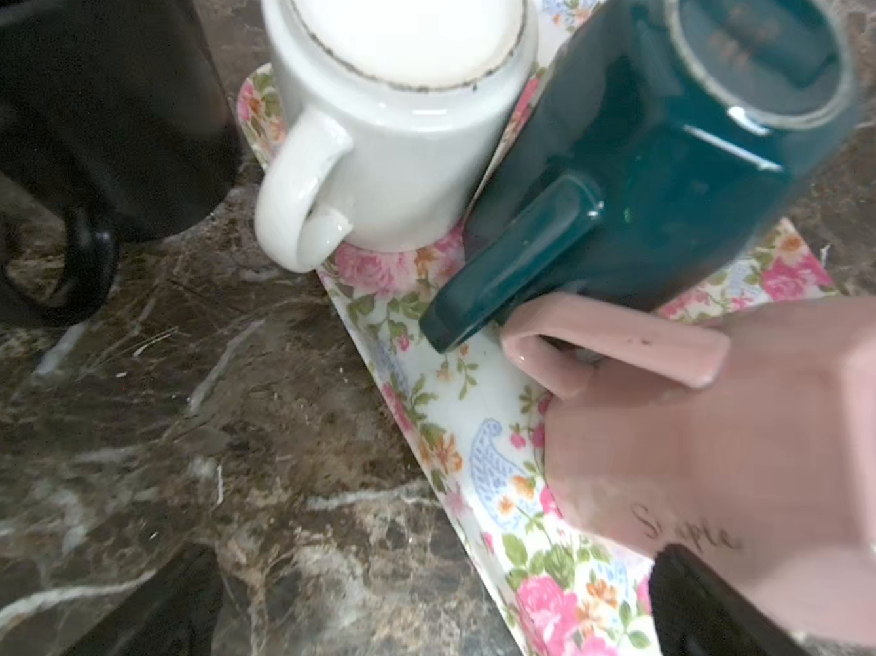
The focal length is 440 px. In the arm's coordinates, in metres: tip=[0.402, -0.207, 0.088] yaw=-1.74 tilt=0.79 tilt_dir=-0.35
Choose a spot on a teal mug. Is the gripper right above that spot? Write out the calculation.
Teal mug: at (698, 100)
Where the gripper would land: (392, 531)
Gap right in the picture ≈ 0.049 m
Gap up in the picture ≈ 0.088 m
Picture right, in the arm's axes = (cos(yaw), sin(yaw)) = (cos(-1.74), sin(-1.74)) = (-0.168, -0.986)
Picture up, in the arm's axes = (-sin(yaw), cos(yaw)) = (0.986, -0.168)
Move = gap right * picture right + gap up * picture up = 0.049 * (-0.168, -0.986) + 0.088 * (0.986, -0.168) = (0.079, -0.063) m
New position = tip + move = (0.402, -0.207) + (0.079, -0.063) = (0.481, -0.270) m
Length of the move = sqrt(0.079^2 + (-0.063)^2) = 0.101 m
Lined up (within 0.02 m)? 0.101 >= 0.02, so no
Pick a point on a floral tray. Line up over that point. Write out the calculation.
Floral tray: at (567, 585)
Where the gripper would land: (392, 531)
Gap right in the picture ≈ 0.068 m
Gap up in the picture ≈ -0.020 m
Picture right, in the arm's axes = (cos(yaw), sin(yaw)) = (cos(-1.74), sin(-1.74)) = (-0.168, -0.986)
Picture up, in the arm's axes = (-sin(yaw), cos(yaw)) = (0.986, -0.168)
Move = gap right * picture right + gap up * picture up = 0.068 * (-0.168, -0.986) + (-0.020) * (0.986, -0.168) = (-0.031, -0.064) m
New position = tip + move = (0.402, -0.207) + (-0.031, -0.064) = (0.371, -0.271) m
Length of the move = sqrt((-0.031)^2 + (-0.064)^2) = 0.071 m
Lined up before the move (within 0.02 m)? 0.071 >= 0.02, so no
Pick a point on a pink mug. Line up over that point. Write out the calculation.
Pink mug: at (834, 441)
Where the gripper would land: (392, 531)
Gap right in the picture ≈ 0.072 m
Gap up in the picture ≈ 0.025 m
Picture right, in the arm's axes = (cos(yaw), sin(yaw)) = (cos(-1.74), sin(-1.74)) = (-0.168, -0.986)
Picture up, in the arm's axes = (-sin(yaw), cos(yaw)) = (0.986, -0.168)
Move = gap right * picture right + gap up * picture up = 0.072 * (-0.168, -0.986) + 0.025 * (0.986, -0.168) = (0.013, -0.075) m
New position = tip + move = (0.402, -0.207) + (0.013, -0.075) = (0.415, -0.282) m
Length of the move = sqrt(0.013^2 + (-0.075)^2) = 0.076 m
Lined up before the move (within 0.02 m)? 0.076 >= 0.02, so no
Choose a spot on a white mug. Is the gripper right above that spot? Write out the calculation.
White mug: at (397, 16)
Where the gripper would land: (392, 531)
Gap right in the picture ≈ -0.011 m
Gap up in the picture ≈ 0.132 m
Picture right, in the arm's axes = (cos(yaw), sin(yaw)) = (cos(-1.74), sin(-1.74)) = (-0.168, -0.986)
Picture up, in the arm's axes = (-sin(yaw), cos(yaw)) = (0.986, -0.168)
Move = gap right * picture right + gap up * picture up = -0.011 * (-0.168, -0.986) + 0.132 * (0.986, -0.168) = (0.132, -0.011) m
New position = tip + move = (0.402, -0.207) + (0.132, -0.011) = (0.534, -0.218) m
Length of the move = sqrt(0.132^2 + (-0.011)^2) = 0.132 m
Lined up (within 0.02 m)? 0.132 >= 0.02, so no
